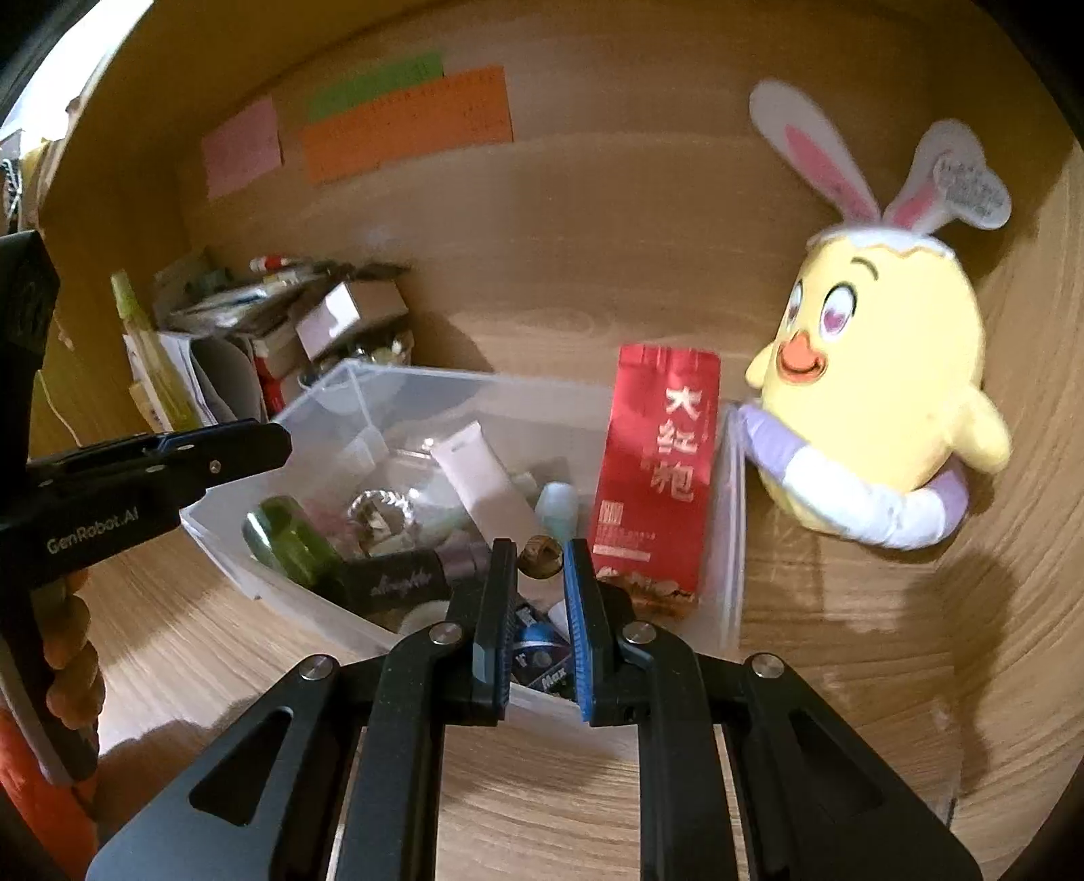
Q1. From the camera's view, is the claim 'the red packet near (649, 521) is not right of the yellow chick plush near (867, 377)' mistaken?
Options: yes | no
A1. no

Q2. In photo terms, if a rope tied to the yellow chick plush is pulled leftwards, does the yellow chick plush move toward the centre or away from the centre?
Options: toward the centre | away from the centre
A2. toward the centre

